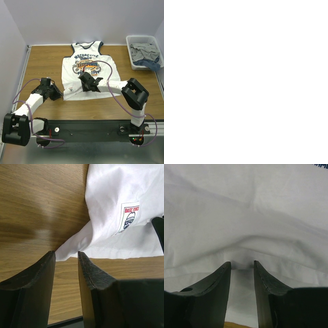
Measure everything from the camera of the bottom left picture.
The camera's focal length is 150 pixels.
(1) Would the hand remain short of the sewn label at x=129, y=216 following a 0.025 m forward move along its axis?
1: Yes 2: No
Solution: 1
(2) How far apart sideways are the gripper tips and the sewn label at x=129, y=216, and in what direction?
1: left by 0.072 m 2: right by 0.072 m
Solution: 2
